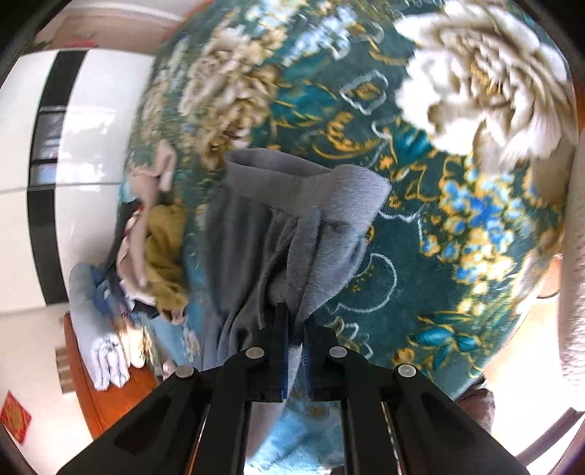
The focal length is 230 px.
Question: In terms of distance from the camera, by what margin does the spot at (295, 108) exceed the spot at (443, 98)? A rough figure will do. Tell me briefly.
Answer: Roughly 4 inches farther from the camera.

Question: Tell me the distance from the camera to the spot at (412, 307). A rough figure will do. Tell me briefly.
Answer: I'd estimate 7 inches.

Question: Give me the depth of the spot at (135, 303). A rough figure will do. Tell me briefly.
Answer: Maybe 20 inches.

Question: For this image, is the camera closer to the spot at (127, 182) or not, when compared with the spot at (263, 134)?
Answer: no

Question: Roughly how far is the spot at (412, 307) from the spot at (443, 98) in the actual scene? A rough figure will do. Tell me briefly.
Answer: 8 inches

